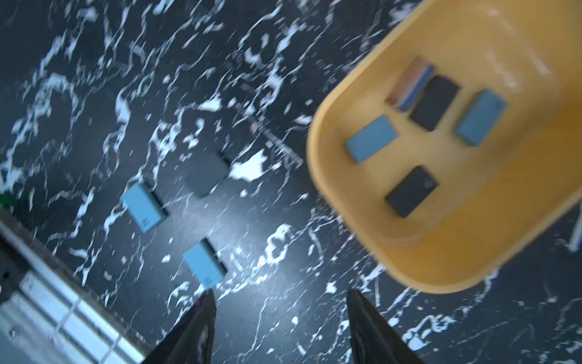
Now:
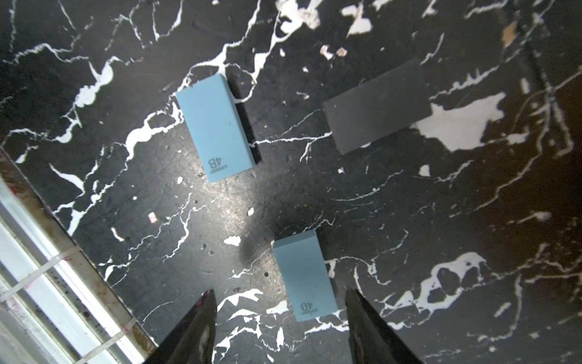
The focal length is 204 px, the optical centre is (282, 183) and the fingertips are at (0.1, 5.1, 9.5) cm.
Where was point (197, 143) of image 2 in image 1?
[135, 215]
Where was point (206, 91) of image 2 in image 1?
[133, 192]
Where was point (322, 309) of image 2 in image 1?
[215, 279]
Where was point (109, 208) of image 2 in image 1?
[101, 262]
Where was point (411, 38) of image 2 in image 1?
[213, 142]
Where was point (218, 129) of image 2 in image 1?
[142, 206]
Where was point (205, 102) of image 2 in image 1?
[135, 195]
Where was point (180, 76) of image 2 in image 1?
[123, 187]
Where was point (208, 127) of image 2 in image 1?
[137, 207]
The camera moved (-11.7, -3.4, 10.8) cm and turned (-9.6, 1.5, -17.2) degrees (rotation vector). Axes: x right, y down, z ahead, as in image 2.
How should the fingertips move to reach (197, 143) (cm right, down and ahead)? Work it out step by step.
In image 1: (135, 215)
Lens distortion: small
Corrected for the turn = (135, 215) rotated by (9.6, -1.5, 17.2) degrees = (128, 135)
Parallax in x = 128 - 197 = -69 px
Pixels from centre = 128 - 282 = -154 px
Depth = (focal length · move right - pixels from centre · move ahead) / parallax = (204 · (-11.7) - (-154) · 10.8) / (-69) = (-2386.8 - (-1663.2)) / (-69) = -723.6 / (-69) = 10.5 cm
Right of the camera = (x - centre x) · depth / focal length = (197 - 282) · 10.5 / 204 = -4.4 cm
Down from the camera = (y - centre y) · depth / focal length = (143 - 183) · 10.5 / 204 = -2.1 cm
Offset = (right, down, depth) - fingertips = (-4.4, -2.1, 10.5) - (0.1, 5.1, 9.5) = (-4.5, -7.2, 1.0) cm
Would closing now pinch that exact spot? no
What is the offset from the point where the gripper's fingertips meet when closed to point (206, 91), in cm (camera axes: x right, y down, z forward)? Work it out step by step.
In image 1: (133, 192)
Lens distortion: small
Corrected for the turn = (133, 192) rotated by (9.6, -1.5, 17.2) degrees = (130, 110)
Parallax in x = 130 - 206 = -76 px
Pixels from centre = 130 - 282 = -152 px
Depth = (focal length · move right - pixels from centre · move ahead) / parallax = (204 · (-11.7) - (-152) · 10.8) / (-76) = (-2386.8 - (-1641.6)) / (-76) = -745.2 / (-76) = 9.8 cm
Right of the camera ≈ -3.7 cm
Down from the camera ≈ -4.1 cm
Offset = (right, down, depth) - fingertips = (-3.7, -4.1, 9.8) - (0.1, 5.1, 9.5) = (-3.8, -9.2, 0.3) cm
Would closing now pinch that exact spot? no
